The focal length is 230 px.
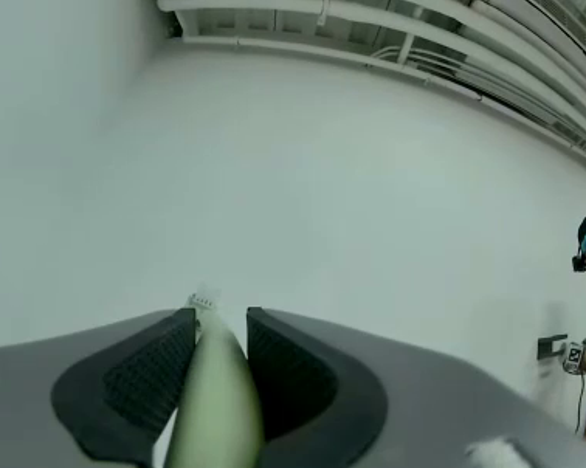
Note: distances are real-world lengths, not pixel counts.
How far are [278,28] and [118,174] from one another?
57.86 inches

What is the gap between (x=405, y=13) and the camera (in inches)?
43.98

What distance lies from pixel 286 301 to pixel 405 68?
1425 millimetres

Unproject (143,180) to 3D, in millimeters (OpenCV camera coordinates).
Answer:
(-548, -190, 729)

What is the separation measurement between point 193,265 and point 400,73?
1.607 metres

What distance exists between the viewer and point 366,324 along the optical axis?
0.743 meters

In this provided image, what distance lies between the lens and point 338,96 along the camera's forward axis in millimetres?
1082

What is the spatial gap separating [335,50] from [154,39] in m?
1.096

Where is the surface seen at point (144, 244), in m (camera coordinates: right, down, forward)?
(-0.473, 0.047, 0.661)

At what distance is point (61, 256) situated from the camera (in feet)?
1.858

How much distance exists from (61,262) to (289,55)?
1558 millimetres

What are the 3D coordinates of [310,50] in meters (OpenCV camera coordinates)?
(0.161, -1.013, 1.107)

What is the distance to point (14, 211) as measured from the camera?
1.342 ft

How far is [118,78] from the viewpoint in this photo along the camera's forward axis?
757 mm

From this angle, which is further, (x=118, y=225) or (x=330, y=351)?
(x=118, y=225)

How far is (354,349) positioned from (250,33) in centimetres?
183.7

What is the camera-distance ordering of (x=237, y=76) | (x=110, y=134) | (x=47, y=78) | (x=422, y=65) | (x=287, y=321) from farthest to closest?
(x=422, y=65)
(x=237, y=76)
(x=110, y=134)
(x=47, y=78)
(x=287, y=321)

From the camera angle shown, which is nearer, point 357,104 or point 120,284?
point 120,284

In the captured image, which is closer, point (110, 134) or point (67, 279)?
point (67, 279)

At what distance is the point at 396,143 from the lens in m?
1.038

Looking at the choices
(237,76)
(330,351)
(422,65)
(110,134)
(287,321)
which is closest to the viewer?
(330,351)

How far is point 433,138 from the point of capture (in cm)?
110.9

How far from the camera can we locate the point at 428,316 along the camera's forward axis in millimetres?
793
